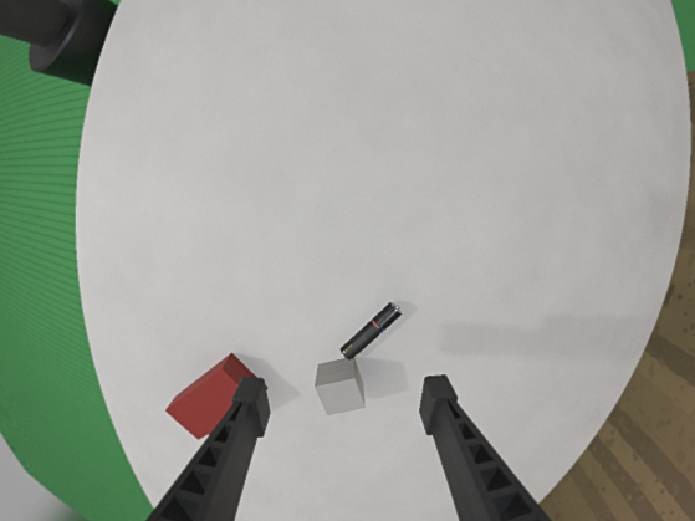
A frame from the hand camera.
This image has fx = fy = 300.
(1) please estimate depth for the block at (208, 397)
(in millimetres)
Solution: Roughly 173 mm.
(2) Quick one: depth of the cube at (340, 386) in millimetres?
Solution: Roughly 164 mm.
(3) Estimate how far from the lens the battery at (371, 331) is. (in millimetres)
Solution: Roughly 171 mm.
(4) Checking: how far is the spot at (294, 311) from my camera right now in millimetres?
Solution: Roughly 179 mm.
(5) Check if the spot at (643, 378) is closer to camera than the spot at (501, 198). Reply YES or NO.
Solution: NO.
